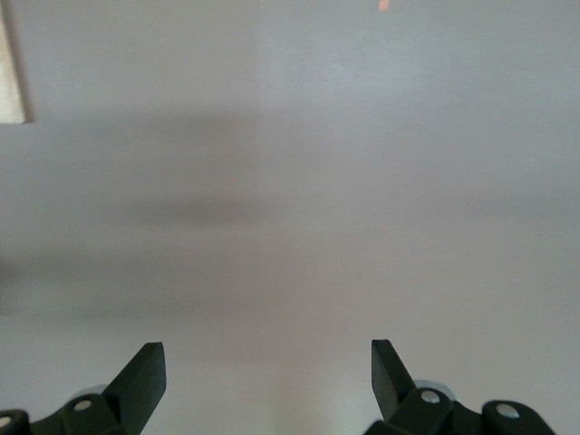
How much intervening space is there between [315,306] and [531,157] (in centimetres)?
35.0

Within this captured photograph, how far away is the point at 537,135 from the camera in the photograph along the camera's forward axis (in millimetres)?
438

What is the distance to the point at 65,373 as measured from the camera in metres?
0.540

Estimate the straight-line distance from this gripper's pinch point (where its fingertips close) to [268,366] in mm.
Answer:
421

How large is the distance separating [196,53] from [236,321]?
0.361 metres

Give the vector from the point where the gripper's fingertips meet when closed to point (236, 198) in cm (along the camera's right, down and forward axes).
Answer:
(-6.2, -8.6, 29.1)

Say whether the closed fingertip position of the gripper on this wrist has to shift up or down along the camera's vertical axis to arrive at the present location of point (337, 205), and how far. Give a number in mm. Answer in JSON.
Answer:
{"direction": "up", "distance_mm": 78}

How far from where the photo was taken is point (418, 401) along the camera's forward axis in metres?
0.102

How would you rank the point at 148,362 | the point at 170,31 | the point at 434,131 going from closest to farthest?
1. the point at 148,362
2. the point at 170,31
3. the point at 434,131

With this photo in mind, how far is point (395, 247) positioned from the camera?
48.5 cm

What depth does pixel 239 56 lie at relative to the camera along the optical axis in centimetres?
39.9

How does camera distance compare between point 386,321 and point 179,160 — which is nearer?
point 179,160

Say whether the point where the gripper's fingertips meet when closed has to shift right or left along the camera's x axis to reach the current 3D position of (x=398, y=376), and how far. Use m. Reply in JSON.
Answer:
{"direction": "right", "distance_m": 0.046}

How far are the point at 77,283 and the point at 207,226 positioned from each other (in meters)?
0.206

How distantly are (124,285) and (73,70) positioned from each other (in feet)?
0.925

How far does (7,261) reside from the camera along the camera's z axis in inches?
18.63

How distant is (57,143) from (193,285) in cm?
24.7

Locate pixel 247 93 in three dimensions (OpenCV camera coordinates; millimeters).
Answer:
(-52, -147, 412)

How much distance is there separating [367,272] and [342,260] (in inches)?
1.64

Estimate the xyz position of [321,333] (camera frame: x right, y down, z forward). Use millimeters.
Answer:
(44, 174, 530)

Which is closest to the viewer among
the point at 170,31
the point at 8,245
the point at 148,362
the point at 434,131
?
the point at 148,362

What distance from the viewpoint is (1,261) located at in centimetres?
47.3

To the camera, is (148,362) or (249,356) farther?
(249,356)

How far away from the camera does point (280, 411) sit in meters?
0.579

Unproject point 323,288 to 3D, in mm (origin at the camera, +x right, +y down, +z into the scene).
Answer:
(45, 100, 504)

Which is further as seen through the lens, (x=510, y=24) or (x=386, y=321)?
(x=386, y=321)

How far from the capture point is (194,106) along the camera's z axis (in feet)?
1.362
